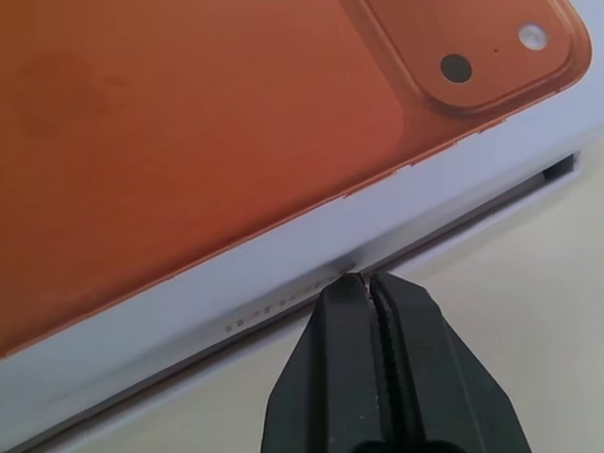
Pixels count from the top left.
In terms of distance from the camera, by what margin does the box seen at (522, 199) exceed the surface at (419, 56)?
0.029 meters.
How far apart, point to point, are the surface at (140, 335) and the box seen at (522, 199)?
0.096 meters.
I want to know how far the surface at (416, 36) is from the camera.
0.096 meters.
